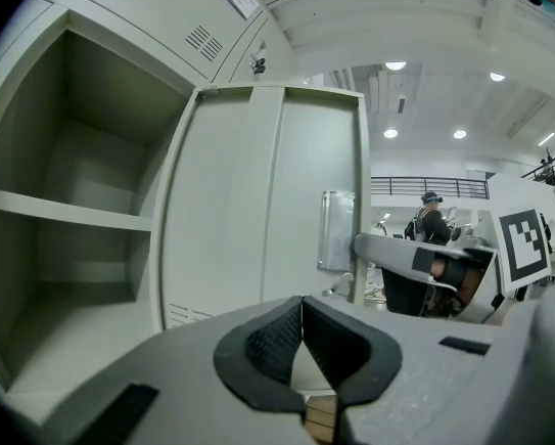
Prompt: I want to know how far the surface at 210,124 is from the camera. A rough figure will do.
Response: 20 cm

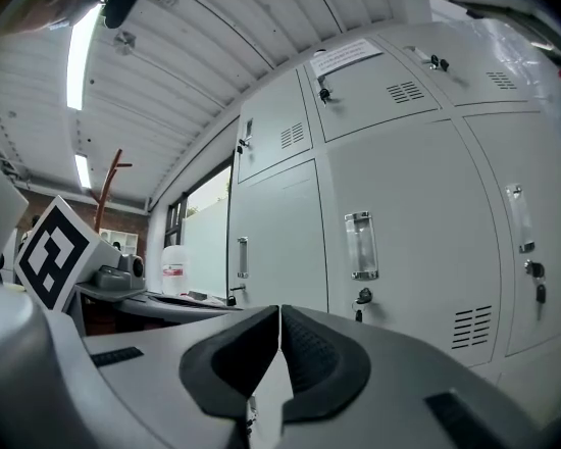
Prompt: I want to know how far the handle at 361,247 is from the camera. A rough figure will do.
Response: 23 cm

